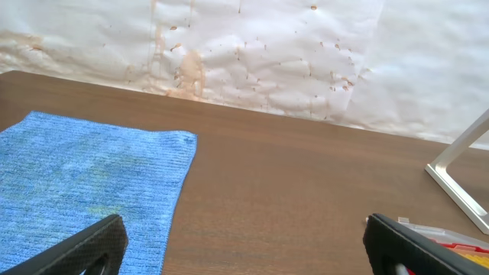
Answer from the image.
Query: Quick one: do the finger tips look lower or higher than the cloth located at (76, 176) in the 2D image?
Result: Lower
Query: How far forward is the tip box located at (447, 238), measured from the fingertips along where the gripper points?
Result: About 19.2 centimetres
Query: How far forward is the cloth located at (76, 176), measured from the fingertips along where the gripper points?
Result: About 18.3 centimetres
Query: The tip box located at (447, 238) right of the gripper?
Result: Yes
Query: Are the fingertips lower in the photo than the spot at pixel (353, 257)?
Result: No
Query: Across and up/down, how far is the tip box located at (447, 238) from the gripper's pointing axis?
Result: Right: 27.9 centimetres and down: 20.4 centimetres
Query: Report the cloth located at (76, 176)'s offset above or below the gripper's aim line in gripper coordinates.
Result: Down: 11.5 centimetres
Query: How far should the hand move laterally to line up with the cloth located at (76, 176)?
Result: Left: 22.8 centimetres
